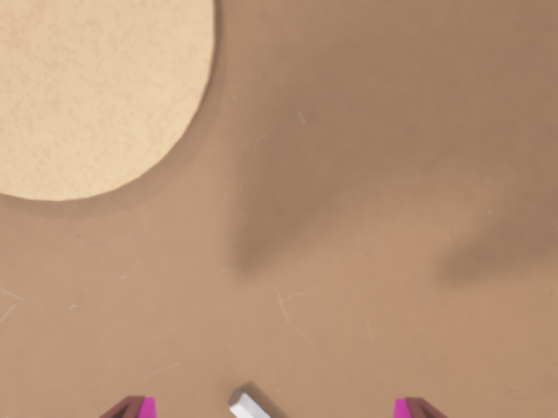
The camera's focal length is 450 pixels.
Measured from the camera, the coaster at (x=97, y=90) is 11.8 centimetres away.
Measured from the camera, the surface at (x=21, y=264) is 14.3 centimetres away.
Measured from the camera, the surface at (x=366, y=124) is 12.3 centimetres away.
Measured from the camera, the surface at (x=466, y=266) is 13.8 centimetres away.
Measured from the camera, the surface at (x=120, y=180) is 12.7 centimetres away.
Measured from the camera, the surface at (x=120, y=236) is 13.8 centimetres away.
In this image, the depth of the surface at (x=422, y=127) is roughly 12.3 centimetres.
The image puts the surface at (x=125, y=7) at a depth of 11.1 centimetres.
